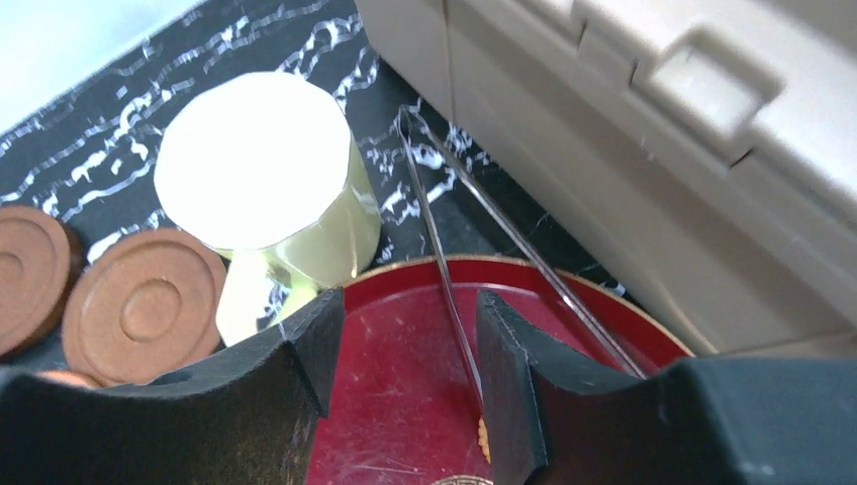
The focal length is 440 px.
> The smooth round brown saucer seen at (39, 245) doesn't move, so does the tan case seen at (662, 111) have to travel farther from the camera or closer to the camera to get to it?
farther
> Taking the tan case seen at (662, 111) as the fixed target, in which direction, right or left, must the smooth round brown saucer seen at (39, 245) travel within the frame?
right
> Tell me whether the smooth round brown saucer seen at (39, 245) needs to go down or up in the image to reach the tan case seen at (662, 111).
up
